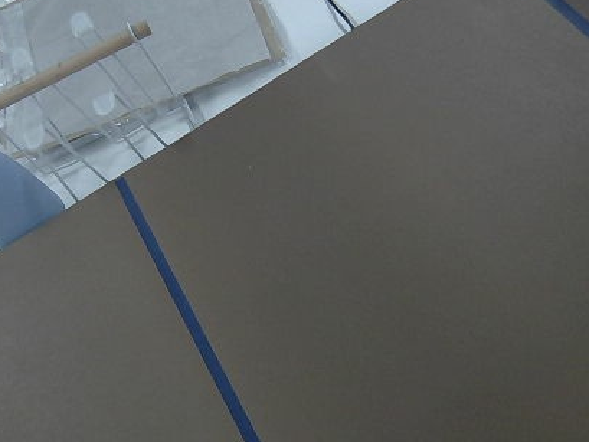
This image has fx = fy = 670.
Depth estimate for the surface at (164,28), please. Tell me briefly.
Relative to the camera, the surface at (164,28) sits at a depth of 31.5 inches.
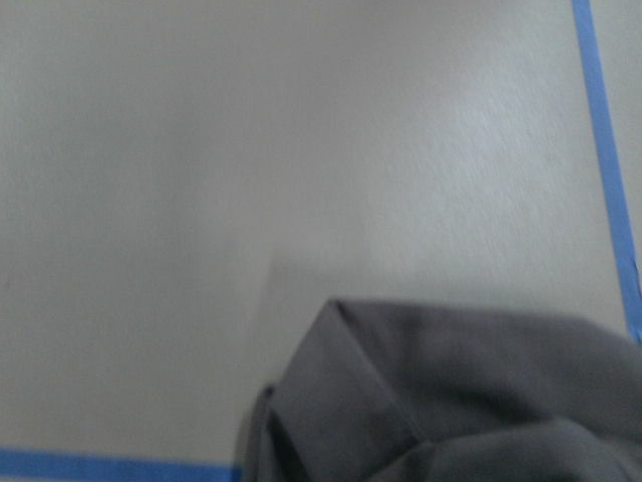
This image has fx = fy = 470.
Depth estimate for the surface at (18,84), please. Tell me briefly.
Relative to the camera, the surface at (18,84) sits at a depth of 9.3 inches.
